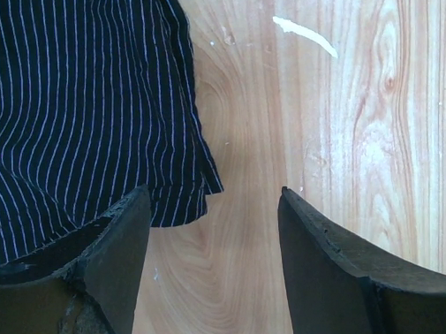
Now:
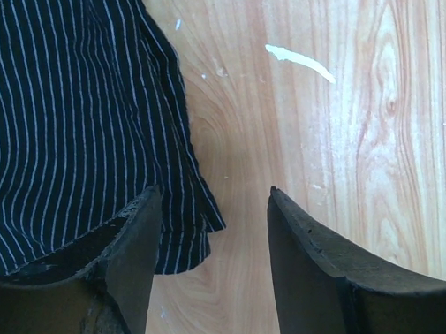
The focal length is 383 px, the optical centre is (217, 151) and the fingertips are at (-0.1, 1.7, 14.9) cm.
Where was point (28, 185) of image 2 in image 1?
[37, 136]
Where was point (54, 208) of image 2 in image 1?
[60, 160]
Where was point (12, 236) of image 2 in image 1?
[17, 186]
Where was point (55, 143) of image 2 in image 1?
[65, 98]
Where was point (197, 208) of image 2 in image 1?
[197, 165]
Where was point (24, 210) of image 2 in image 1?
[31, 160]
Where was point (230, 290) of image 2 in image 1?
[224, 256]
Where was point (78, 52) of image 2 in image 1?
[94, 11]
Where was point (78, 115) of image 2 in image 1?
[89, 72]
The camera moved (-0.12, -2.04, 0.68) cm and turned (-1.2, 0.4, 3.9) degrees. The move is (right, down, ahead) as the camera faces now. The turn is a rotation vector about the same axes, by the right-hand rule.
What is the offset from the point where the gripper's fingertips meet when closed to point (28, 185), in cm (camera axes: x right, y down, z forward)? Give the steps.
In image 1: (37, 136)
Lens distortion: small
Without the rotation = (37, 136) rotated by (1.2, -0.4, -3.9) degrees = (33, 140)
Shift in y = 140 - 185 = -45 px
Pixels from centre = 140 - 151 = -11 px
Depth = (focal length * move down - pixels from centre * move ahead) / shift = (383 * (-2.04) - (-11) * 0.68) / (-45) = (-781.32 - (-7.48)) / (-45) = -773.84 / (-45) = 17.2 cm
Right of the camera = (x - centre x) * depth / focal length = (28 - 217) * 17.2 / 383 = -8.5 cm
Down from the camera = (y - centre y) * depth / focal length = (185 - 151) * 17.2 / 383 = 1.5 cm
Offset = (right, down, depth) - fingertips = (-8.5, 1.5, 17.2) - (-0.1, 1.7, 14.9) = (-8.4, -0.2, 2.3) cm
Between the fingers? no
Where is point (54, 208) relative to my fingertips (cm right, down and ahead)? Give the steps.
In image 1: (60, 160)
Lens distortion: small
Without the rotation = (60, 160) rotated by (1.2, -0.4, -3.9) degrees = (58, 163)
Shift in y = 163 - 208 = -45 px
Pixels from centre = 163 - 151 = 12 px
Depth = (focal length * move down - pixels from centre * move ahead) / shift = (383 * (-2.04) - 12 * 0.68) / (-45) = (-781.32 - 8.16) / (-45) = -789.48 / (-45) = 17.5 cm
Right of the camera = (x - centre x) * depth / focal length = (54 - 217) * 17.5 / 383 = -7.4 cm
Down from the camera = (y - centre y) * depth / focal length = (208 - 151) * 17.5 / 383 = 2.6 cm
Offset = (right, down, depth) - fingertips = (-7.4, 2.6, 17.5) - (-0.1, 1.7, 14.9) = (-7.3, 0.9, 2.6) cm
Between the fingers? no
